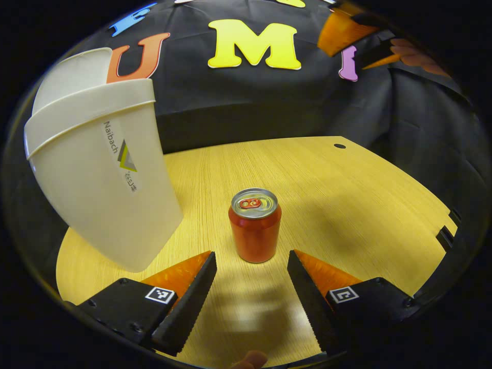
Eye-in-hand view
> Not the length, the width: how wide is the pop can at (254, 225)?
5.2 centimeters
